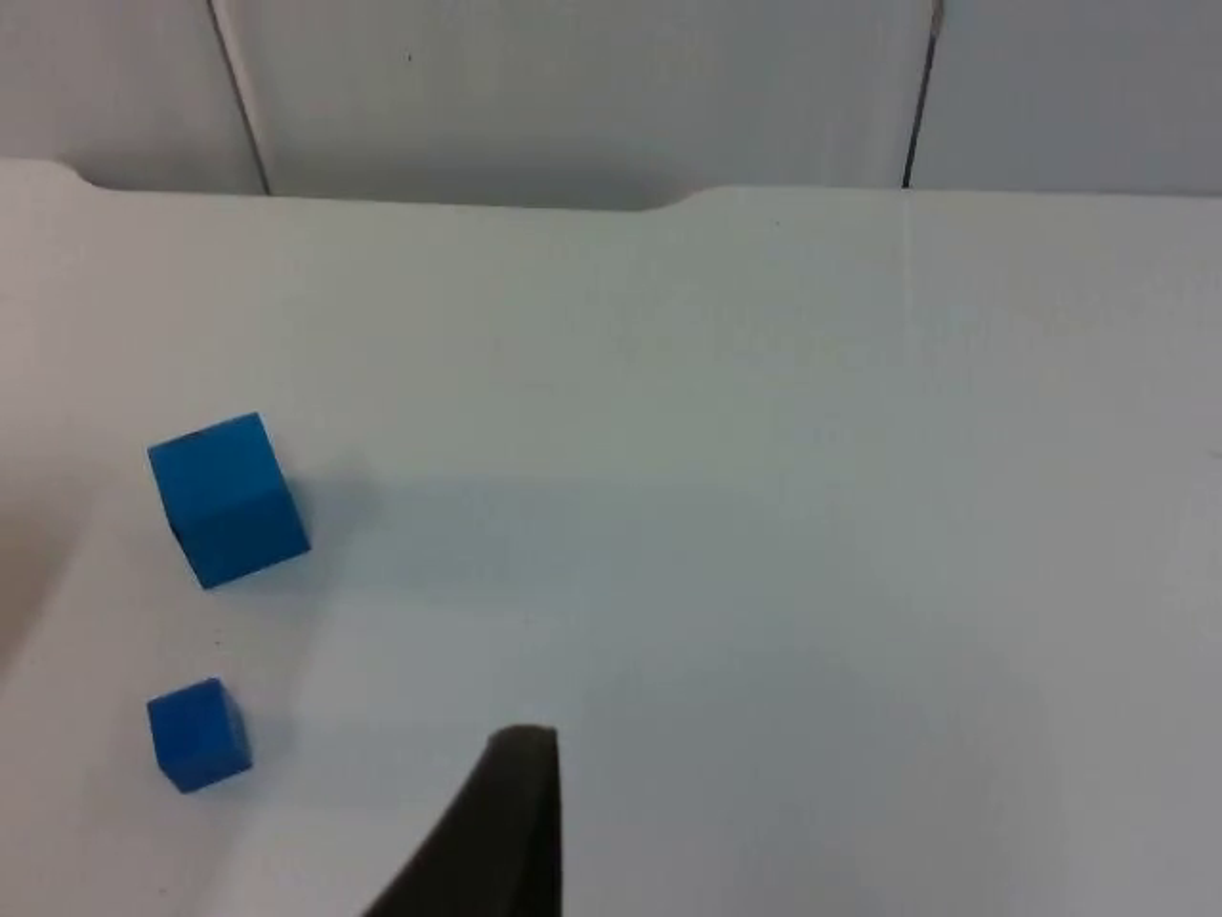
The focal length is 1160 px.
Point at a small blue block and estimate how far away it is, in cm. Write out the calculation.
Pixel: (201, 746)
Edge pixels: (181, 690), (215, 782)
Size in the image = √((215 - 181)² + (782 - 690)²) = 98 px
True size ≈ 3.8 cm
Depth = focal length × true size / size in the image = 1160 × 3.8 / 98 = 45.0 cm
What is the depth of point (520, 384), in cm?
59.2
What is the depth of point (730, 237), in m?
0.66
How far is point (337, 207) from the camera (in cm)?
68.9
